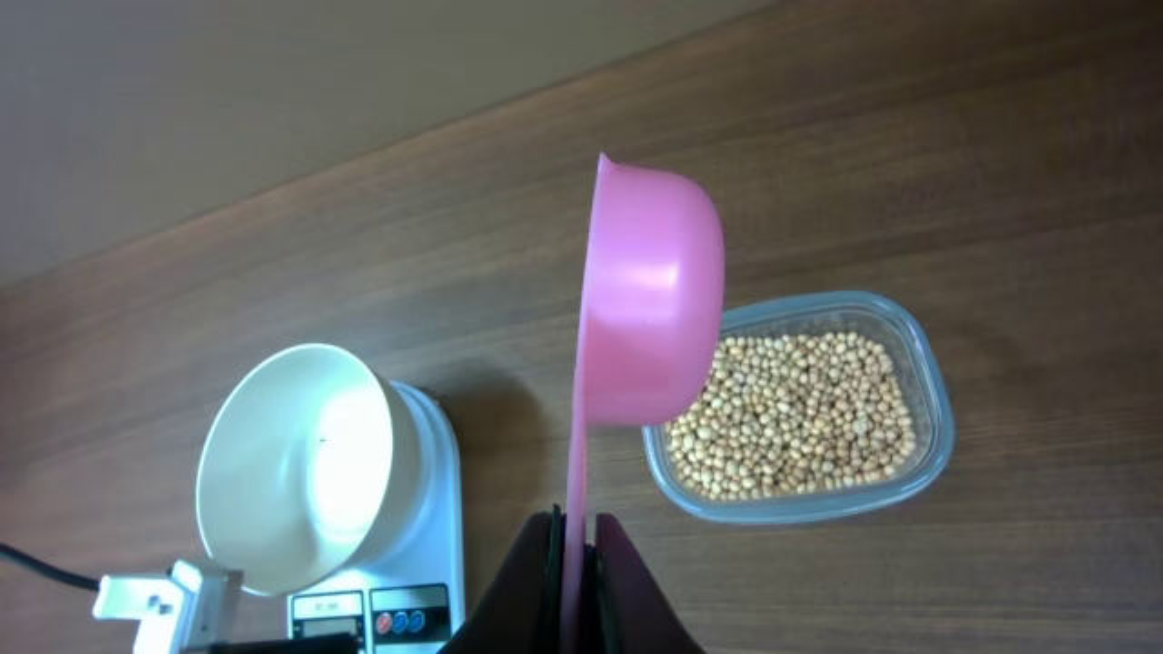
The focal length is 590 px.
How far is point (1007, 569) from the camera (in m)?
0.324
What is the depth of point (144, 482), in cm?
58.4
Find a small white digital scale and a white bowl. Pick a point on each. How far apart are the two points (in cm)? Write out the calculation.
Small white digital scale: pixel (389, 602), depth ≈ 42.7 cm
White bowl: pixel (309, 469), depth ≈ 46.6 cm
Offset in the image plane ≈ 11.5 cm
Depth offset = 46.6 - 42.7 = 3.9 cm
Total distance = sqrt(offset in the image plane^2 + depth offset^2) = sqrt(11.5^2 + 3.9^2) = 12.1 cm
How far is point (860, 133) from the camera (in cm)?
43.4
